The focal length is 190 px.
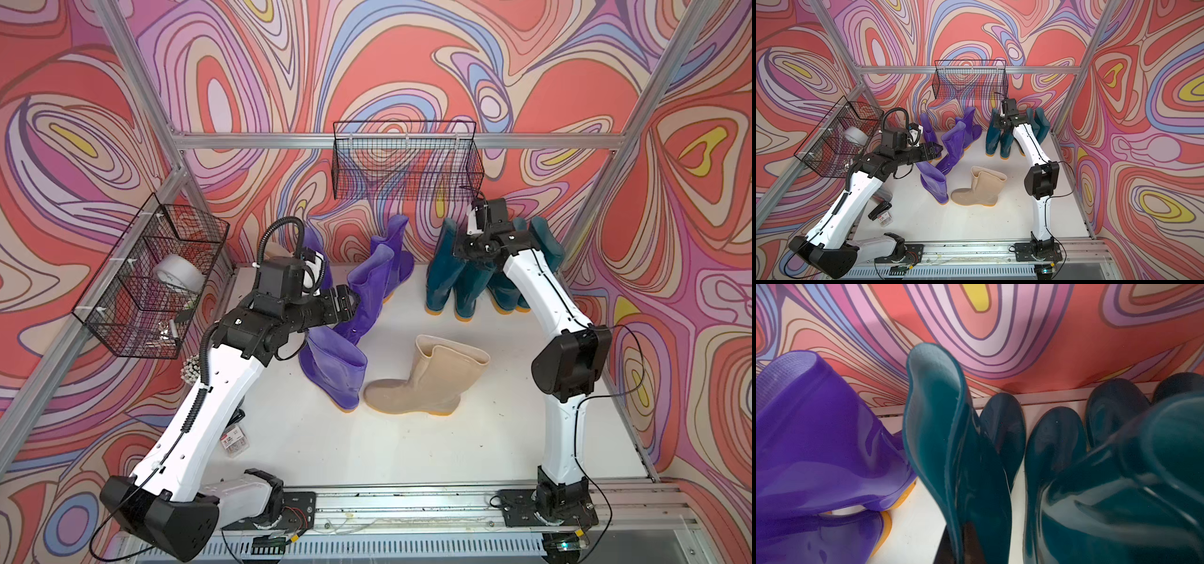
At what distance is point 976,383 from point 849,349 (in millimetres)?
230

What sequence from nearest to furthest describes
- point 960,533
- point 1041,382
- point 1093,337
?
point 960,533, point 1093,337, point 1041,382

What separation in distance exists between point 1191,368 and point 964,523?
0.441 m

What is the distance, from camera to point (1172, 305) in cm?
25.2

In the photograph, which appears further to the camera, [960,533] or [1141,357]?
[1141,357]

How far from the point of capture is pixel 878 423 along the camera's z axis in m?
0.249

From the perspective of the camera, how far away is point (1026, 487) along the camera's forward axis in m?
0.312

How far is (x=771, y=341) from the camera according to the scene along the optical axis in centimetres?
29.0

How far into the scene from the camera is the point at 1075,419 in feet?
1.057

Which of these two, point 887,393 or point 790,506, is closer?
point 790,506

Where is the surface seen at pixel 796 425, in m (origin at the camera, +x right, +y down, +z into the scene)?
(-0.156, 0.001, 0.150)

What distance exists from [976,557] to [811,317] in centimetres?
35.6

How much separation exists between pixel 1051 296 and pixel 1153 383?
0.260m

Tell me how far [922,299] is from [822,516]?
0.938ft

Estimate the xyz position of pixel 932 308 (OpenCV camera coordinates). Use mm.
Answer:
(-64, -142, 249)

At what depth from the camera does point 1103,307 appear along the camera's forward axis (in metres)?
0.254

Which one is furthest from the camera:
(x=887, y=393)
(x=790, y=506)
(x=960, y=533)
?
(x=887, y=393)

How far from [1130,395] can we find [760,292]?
1.694 ft

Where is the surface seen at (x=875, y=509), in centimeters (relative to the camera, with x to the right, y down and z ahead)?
(-17.9, 13.6, 31.7)

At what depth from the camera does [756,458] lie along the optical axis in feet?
0.435

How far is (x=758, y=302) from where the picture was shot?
0.232 m

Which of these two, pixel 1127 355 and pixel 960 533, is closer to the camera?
pixel 960 533

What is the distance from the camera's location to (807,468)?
16.7 cm
